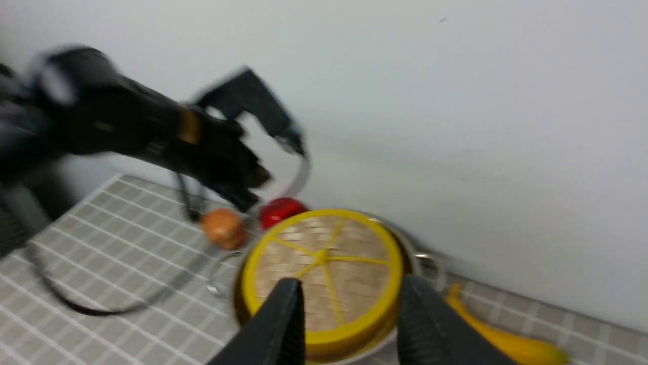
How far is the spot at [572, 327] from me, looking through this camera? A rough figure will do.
65 cm.

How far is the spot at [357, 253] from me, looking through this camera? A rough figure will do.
65 cm.

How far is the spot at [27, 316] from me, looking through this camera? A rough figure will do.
77 cm.

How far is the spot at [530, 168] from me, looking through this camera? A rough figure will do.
54 cm.

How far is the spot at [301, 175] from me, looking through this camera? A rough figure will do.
74 cm.

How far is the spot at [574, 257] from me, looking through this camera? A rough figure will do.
60 cm.

